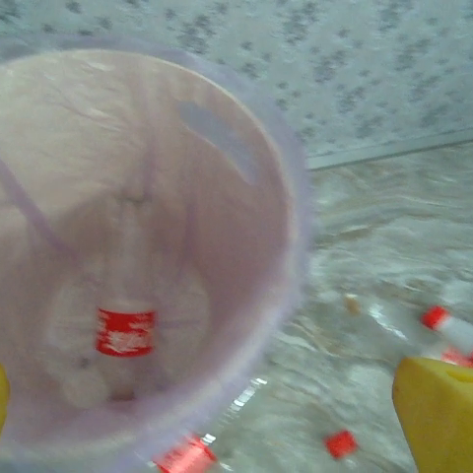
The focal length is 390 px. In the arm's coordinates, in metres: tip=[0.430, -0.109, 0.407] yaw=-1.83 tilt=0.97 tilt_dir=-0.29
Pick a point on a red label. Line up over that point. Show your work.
Red label: pixel (124, 330)
Going straight down, the gripper lands at: (190, 417)
Error right in the picture ≈ -0.062 m
Error up in the picture ≈ 0.096 m
Picture right, in the arm's axes = (cos(yaw), sin(yaw)) = (cos(-1.83), sin(-1.83)) = (-0.256, -0.967)
Picture up, in the arm's axes = (-sin(yaw), cos(yaw)) = (0.967, -0.256)
Move = error right × picture right + error up × picture up = -0.062 × (-0.256, -0.967) + 0.096 × (0.967, -0.256) = (0.109, 0.035) m
Goal = tip + move = (0.430, -0.109) + (0.109, 0.035) = (0.539, -0.074) m
Length of the move = √(0.109² + 0.035²) = 0.114 m
Lined up already (within 0.02 m)? 0.114 ≥ 0.02, so no
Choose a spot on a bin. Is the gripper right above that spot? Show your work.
Bin: pixel (292, 207)
Going straight down, the gripper lands at: (190, 417)
Error right in the picture ≈ 0.056 m
Error up in the picture ≈ 0.108 m
Picture right, in the arm's axes = (cos(yaw), sin(yaw)) = (cos(-1.83), sin(-1.83)) = (-0.256, -0.967)
Picture up, in the arm's axes = (-sin(yaw), cos(yaw)) = (0.967, -0.256)
Move = error right × picture right + error up × picture up = 0.056 × (-0.256, -0.967) + 0.108 × (0.967, -0.256) = (0.090, -0.082) m
Goal = tip + move = (0.430, -0.109) + (0.090, -0.082) = (0.520, -0.191) m
Length of the move = √(0.090² + (-0.082)²) = 0.122 m
Lined up (within 0.02 m)? 0.122 ≥ 0.02, so no
